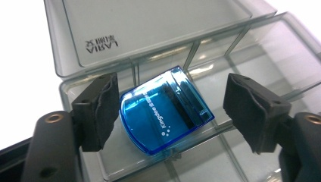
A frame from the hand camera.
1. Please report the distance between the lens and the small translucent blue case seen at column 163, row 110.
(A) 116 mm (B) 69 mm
A
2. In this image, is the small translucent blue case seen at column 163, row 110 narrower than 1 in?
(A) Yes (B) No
B
